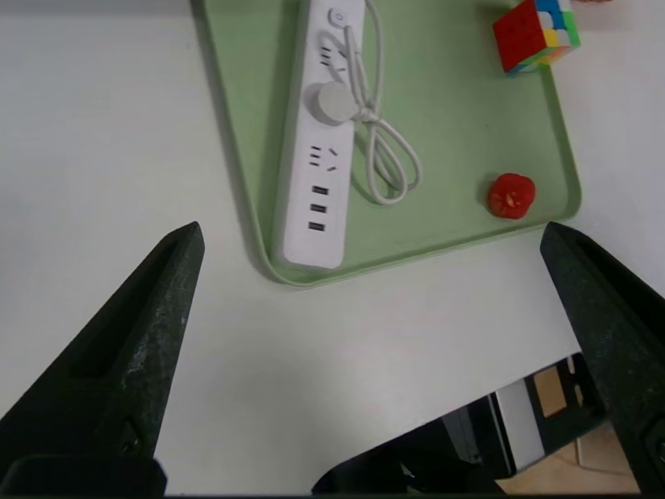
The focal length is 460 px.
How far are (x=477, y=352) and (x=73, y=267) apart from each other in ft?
1.145

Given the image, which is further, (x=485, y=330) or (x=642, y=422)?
(x=485, y=330)

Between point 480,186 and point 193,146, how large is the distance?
11.14 inches

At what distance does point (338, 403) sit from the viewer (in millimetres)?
367

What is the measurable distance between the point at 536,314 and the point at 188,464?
1.178ft

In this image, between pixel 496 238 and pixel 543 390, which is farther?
pixel 543 390

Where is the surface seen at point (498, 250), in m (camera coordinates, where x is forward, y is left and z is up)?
(0.462, -0.169, -0.001)

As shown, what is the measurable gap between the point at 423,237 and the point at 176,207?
220mm

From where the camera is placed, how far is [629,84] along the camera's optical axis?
59.7cm

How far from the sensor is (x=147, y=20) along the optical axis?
34.0 cm

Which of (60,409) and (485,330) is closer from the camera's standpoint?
(60,409)

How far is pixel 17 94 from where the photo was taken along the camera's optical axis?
0.298 m

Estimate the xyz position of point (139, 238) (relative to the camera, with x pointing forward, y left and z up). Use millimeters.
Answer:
(319, 136, 7)

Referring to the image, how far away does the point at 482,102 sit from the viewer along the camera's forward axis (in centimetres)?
47.8

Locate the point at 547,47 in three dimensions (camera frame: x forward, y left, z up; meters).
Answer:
(0.457, -0.218, 0.205)

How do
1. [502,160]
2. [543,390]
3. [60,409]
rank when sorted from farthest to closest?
[543,390], [502,160], [60,409]

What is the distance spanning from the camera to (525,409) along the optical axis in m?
0.548

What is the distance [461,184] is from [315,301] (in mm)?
196

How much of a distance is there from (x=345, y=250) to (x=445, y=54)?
239 mm

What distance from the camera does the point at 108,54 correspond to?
0.325 meters

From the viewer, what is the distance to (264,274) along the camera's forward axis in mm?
355

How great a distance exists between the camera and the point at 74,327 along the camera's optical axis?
0.295m

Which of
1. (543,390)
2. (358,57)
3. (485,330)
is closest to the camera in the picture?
(358,57)
